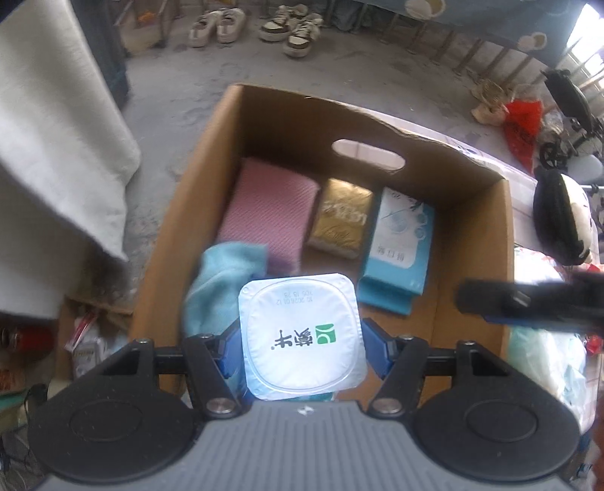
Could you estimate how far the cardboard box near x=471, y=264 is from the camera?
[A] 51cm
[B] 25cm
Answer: [B] 25cm
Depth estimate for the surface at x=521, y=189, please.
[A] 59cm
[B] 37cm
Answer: [B] 37cm
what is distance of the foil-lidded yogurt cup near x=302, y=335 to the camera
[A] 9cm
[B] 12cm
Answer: [B] 12cm
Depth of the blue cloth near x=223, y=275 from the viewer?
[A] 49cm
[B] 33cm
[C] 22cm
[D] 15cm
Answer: [C] 22cm
